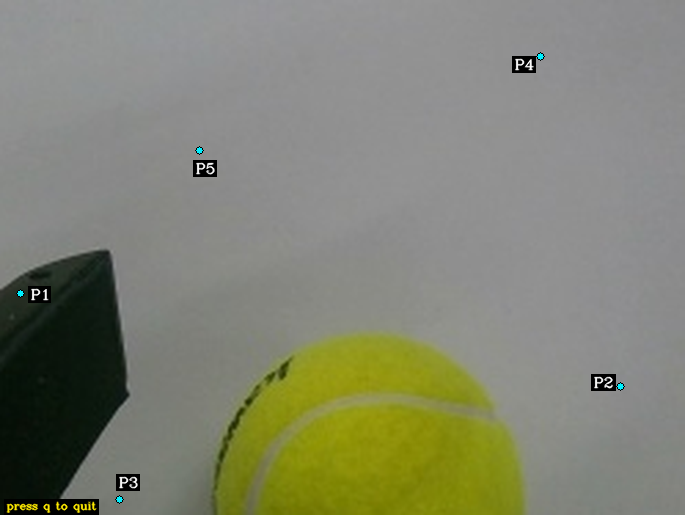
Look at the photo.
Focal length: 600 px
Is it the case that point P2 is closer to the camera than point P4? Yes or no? Yes.
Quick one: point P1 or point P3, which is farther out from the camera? point P3
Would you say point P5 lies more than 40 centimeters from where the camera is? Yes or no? No.
